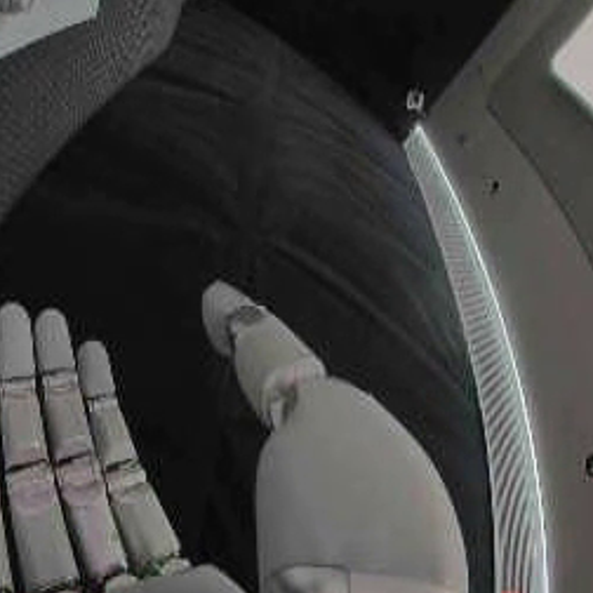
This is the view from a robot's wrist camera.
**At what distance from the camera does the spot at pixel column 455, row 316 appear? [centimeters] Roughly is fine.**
183 centimeters.

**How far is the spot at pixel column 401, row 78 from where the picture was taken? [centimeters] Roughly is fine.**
265 centimeters.

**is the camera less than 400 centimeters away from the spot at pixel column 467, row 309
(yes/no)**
Yes.

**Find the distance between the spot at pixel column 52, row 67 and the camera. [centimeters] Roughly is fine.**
22 centimeters.

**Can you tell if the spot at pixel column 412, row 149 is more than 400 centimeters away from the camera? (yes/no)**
No.

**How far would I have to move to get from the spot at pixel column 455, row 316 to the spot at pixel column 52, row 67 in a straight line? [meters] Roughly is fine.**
2.00 meters.

